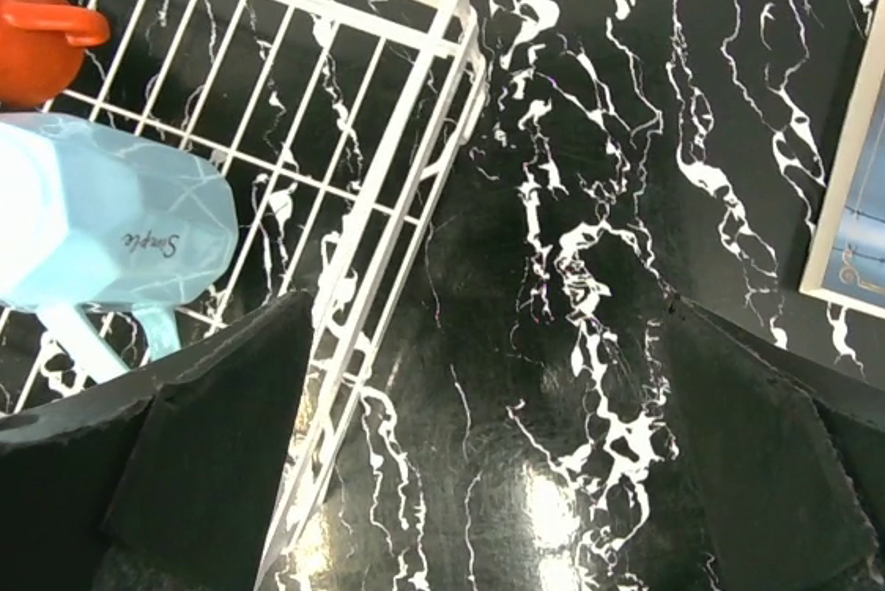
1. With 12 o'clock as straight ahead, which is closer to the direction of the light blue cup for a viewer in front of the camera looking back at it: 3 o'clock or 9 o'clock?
3 o'clock.
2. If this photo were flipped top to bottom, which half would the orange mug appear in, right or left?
Left.
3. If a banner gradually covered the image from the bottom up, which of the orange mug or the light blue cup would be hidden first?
The light blue cup.
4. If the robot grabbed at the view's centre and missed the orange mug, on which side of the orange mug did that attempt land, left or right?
Right.
